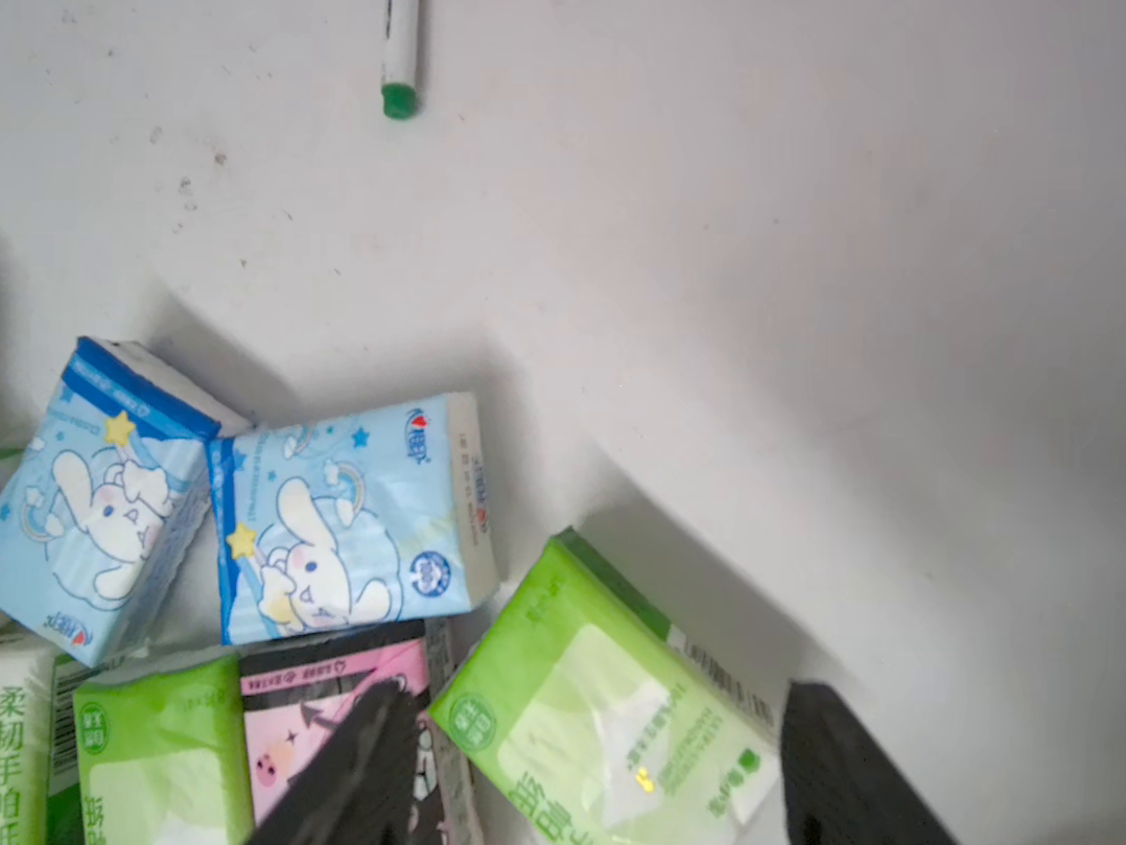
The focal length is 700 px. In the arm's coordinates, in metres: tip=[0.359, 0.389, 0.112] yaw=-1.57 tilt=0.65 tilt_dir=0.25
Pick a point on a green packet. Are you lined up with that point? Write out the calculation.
Green packet: at (596, 714)
Spot straight below the gripper: (640, 601)
Gap right in the image ≈ -0.010 m
Gap up in the image ≈ -0.023 m
Image right, in the arm's axes = (cos(yaw), sin(yaw)) = (cos(-1.57), sin(-1.57)) = (0.001, -1.000)
Image up, in the arm's axes = (-sin(yaw), cos(yaw)) = (1.000, 0.001)
Move = gap right · image right + gap up · image up = -0.010 · (0.001, -1.000) + (-0.023) · (1.000, 0.001) = (-0.023, 0.010) m
New position = tip + move = (0.359, 0.389) + (-0.023, 0.010) = (0.336, 0.399) m
Distance to move = √((-0.023)² + 0.010²) = 0.025 m
Lined up (within 0.02 m)? 0.025 ≥ 0.02, so no
